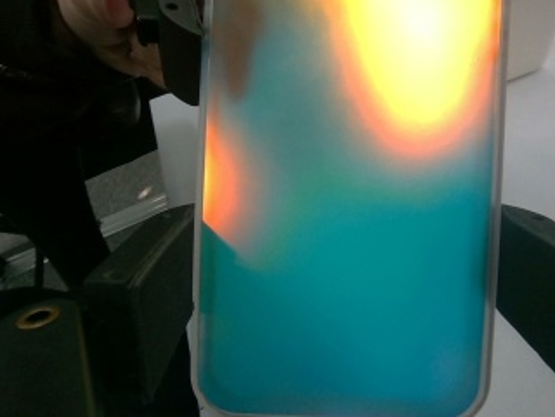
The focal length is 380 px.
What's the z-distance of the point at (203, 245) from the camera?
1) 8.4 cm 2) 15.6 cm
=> 1)
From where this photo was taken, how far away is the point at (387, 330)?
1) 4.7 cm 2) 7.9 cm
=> 2)
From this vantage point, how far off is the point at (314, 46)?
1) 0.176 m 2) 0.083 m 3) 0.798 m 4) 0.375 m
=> 2)
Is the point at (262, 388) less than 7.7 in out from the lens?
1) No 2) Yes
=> 2)
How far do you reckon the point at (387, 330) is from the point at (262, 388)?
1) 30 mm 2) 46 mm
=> 1)
